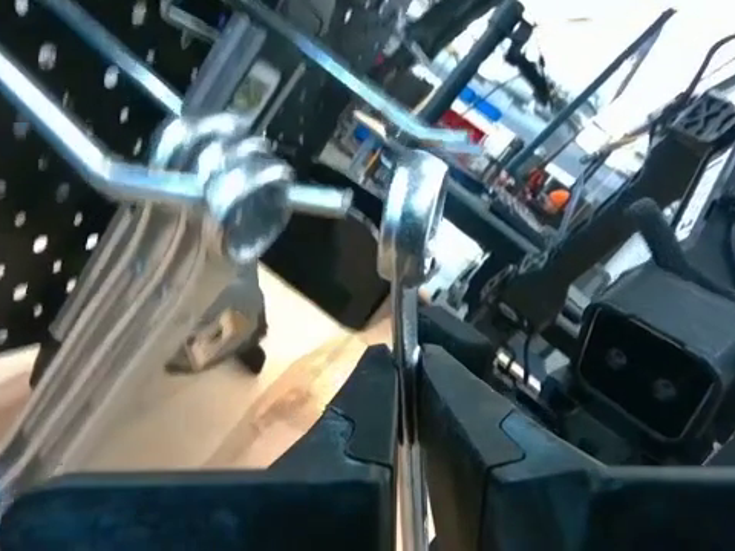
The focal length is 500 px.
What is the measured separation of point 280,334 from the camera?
1.218ft

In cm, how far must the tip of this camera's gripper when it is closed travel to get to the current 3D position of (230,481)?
7.7

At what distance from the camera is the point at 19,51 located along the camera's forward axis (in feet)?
0.473

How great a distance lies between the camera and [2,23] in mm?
137

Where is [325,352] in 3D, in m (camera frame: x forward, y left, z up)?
(0.389, 0.033, -0.061)

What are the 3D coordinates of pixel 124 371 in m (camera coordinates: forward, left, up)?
(0.125, 0.062, -0.025)

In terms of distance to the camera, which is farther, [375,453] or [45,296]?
[45,296]

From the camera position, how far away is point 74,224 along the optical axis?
0.203 meters

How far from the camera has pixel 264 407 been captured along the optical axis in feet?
0.986

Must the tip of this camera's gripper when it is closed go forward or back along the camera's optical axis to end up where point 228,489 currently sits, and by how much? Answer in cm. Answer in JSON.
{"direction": "back", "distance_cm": 7.4}

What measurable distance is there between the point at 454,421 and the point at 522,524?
0.023m

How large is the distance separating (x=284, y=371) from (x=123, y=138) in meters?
0.192

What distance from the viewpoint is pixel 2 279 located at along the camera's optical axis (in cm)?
19.2

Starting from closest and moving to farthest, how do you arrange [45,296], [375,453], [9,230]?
[375,453]
[9,230]
[45,296]

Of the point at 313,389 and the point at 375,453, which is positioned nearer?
the point at 375,453

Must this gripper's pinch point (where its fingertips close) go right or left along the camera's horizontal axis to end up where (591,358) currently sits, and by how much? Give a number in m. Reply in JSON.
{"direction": "right", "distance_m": 0.077}

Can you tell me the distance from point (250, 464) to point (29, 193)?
0.165 meters

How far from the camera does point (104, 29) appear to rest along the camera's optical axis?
160mm

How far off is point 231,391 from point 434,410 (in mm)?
237

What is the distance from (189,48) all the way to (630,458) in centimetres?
22.3

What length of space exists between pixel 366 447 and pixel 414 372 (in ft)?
0.103

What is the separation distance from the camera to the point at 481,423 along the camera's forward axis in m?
0.070

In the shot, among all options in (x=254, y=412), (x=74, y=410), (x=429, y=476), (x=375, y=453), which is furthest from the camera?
(x=254, y=412)

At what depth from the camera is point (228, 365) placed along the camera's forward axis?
0.311 metres

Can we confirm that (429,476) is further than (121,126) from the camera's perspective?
No

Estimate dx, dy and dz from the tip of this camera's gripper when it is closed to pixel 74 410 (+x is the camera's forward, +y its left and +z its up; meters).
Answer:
(0.019, 0.086, -0.016)

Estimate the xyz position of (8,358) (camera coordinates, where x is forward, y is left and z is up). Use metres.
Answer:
(0.224, 0.166, -0.039)
